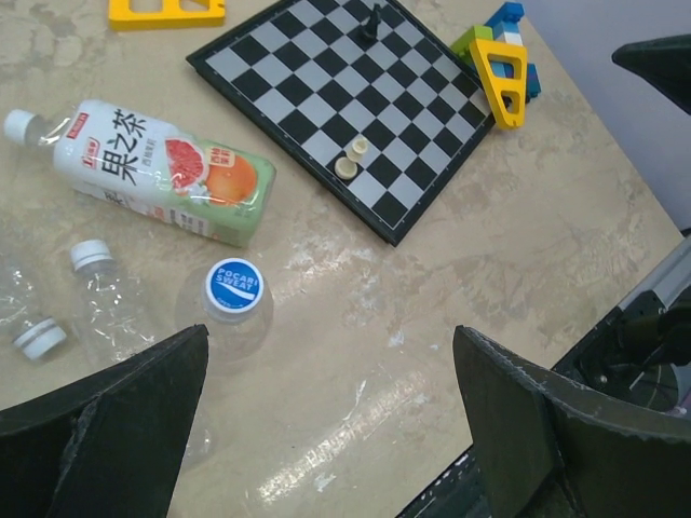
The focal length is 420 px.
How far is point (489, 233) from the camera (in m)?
0.558
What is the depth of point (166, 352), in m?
0.113
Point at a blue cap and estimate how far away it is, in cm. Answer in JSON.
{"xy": [234, 288], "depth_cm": 21.2}
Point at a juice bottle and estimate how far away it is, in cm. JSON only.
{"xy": [161, 173], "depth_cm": 35.4}
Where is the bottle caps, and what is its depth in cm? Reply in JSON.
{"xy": [90, 255], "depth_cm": 35.8}
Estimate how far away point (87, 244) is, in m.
0.361
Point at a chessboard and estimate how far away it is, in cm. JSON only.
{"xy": [324, 76], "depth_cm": 52.0}
